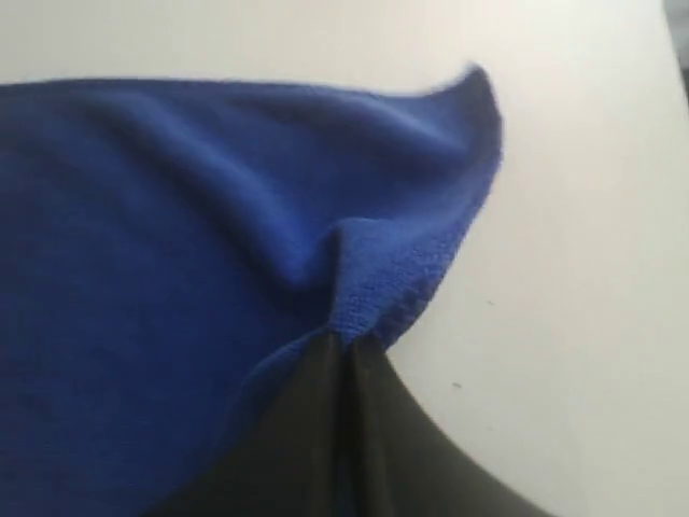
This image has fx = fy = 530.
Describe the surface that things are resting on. It is a plain, smooth, off-white surface, like a tabletop.
If you stretched a string from the point at (573,309) straight to the blue towel located at (163,270), how long would it be? 15.5 cm
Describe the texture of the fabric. Soft-looking and plain, with folds
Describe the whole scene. A dark blue cloth lies on a pale, off-white surface, filling much of the left side of the view. The dark tips of a gripper reach in from the bottom and meet at a bunched fold of the cloth.
